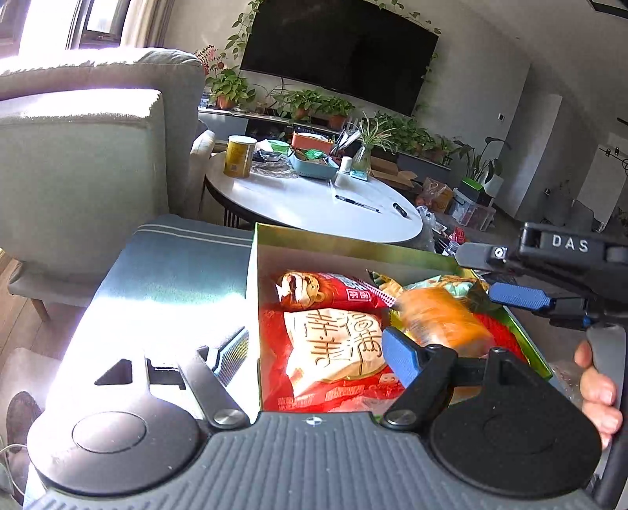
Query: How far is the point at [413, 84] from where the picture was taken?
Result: 218.1 cm
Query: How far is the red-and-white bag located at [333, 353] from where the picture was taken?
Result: 19.1 cm
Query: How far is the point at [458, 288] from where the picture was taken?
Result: 25.4 cm
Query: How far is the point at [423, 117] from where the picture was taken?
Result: 241.5 cm
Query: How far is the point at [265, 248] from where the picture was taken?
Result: 29.3 cm
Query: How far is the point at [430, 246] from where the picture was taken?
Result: 87.9 cm
